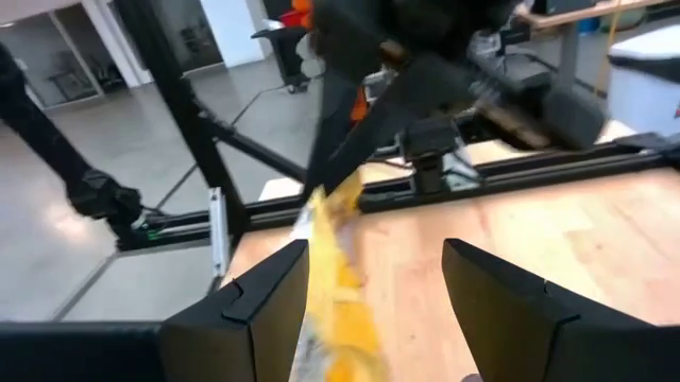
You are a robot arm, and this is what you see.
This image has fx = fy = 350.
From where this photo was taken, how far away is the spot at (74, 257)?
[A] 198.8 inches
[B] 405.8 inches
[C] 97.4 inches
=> [C]
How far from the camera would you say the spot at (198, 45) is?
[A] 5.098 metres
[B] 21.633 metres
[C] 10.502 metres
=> [A]
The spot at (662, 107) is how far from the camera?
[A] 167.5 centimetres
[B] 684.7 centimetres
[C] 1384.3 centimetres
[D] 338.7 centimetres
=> [A]
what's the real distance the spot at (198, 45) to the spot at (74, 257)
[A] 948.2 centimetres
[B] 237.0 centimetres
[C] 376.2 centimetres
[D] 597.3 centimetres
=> [C]
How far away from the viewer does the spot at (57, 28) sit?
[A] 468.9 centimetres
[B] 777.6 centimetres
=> [A]
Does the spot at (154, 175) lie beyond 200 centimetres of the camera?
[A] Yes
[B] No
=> [A]
